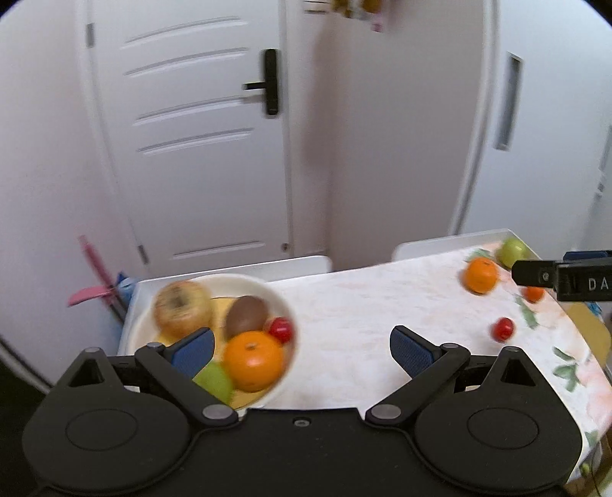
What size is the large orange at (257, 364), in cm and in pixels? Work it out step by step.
Actual size ≈ 5.8 cm
Edges: (239, 333), (269, 385)
Size in the image = √((269 − 239)² + (385 − 333)²) = 60 px
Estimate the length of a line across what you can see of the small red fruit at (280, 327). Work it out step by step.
Actual size ≈ 2.7 cm
Edges: (271, 321), (292, 337)
Size in the image = √((292 − 271)² + (337 − 321)²) = 26 px
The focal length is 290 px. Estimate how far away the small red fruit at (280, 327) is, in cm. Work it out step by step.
Depth = focal length × actual size / size in the image = 290 × 2.7 / 26 = 30.1 cm
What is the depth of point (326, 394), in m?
0.275
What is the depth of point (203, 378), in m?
0.228
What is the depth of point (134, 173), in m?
1.022
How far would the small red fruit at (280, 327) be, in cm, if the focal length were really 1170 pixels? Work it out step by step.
Depth = focal length × actual size / size in the image = 1170 × 2.7 / 26 = 121.5 cm
